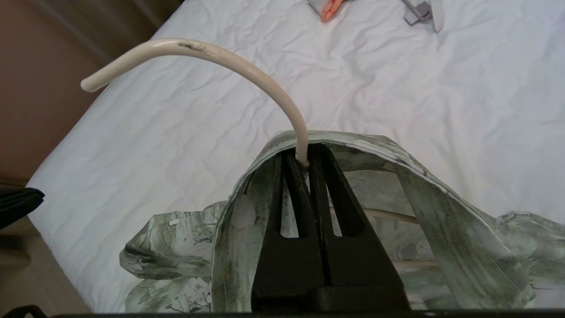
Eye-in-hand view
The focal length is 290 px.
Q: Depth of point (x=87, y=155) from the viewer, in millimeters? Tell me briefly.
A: From the viewpoint of this photo, point (x=87, y=155) is 681 mm away.
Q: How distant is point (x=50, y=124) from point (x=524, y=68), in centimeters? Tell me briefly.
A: Taking depth into account, point (x=524, y=68) and point (x=50, y=124) are 193.3 cm apart.
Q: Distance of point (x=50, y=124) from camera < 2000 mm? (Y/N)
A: Y
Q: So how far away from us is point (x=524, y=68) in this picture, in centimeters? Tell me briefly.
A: Measured from the camera, point (x=524, y=68) is 49.7 cm away.
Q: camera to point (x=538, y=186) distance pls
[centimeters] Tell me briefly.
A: The estimated depth of point (x=538, y=186) from the camera is 42.2 cm.
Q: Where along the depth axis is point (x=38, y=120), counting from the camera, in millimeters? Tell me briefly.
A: Point (x=38, y=120) appears at a camera distance of 1437 mm.
